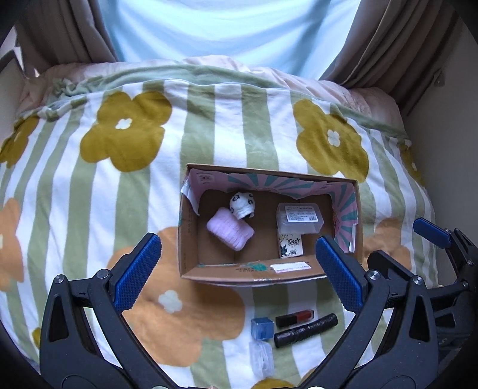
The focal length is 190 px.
**Question:** What depth would a depth sensor at the camera report for the black roll @ (304, 329) in metres? Roughly is fine.
**Answer:** It's about 0.26 meters away.

**Question:** How broad is the white patterned sock ball @ (242, 203) in metres? Roughly is fine.
**Answer:** 0.04 meters, roughly.

